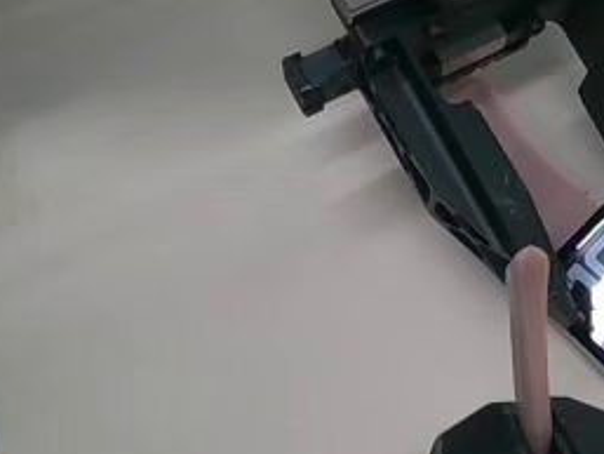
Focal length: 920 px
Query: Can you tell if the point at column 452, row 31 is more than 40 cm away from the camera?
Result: No
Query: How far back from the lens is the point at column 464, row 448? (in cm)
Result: 7.8 cm
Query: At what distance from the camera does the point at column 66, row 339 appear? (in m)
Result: 0.219 m
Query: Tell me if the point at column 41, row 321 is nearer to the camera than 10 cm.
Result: No
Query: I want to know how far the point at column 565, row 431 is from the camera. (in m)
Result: 0.080 m
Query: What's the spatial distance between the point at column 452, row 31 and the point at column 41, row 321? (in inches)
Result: 4.6 in
